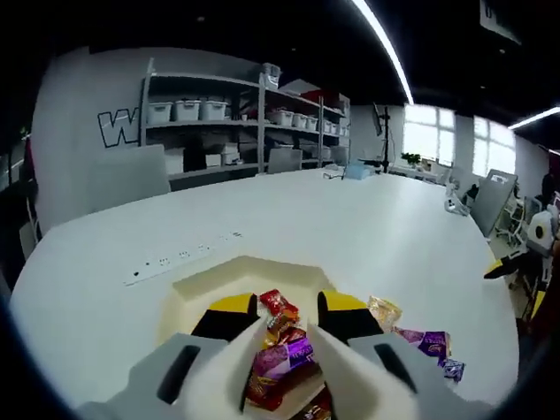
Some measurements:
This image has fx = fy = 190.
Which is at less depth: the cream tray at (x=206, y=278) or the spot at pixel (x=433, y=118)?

the cream tray at (x=206, y=278)

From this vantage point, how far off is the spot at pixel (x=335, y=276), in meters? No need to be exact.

0.3 m

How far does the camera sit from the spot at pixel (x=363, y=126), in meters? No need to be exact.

4.6 m

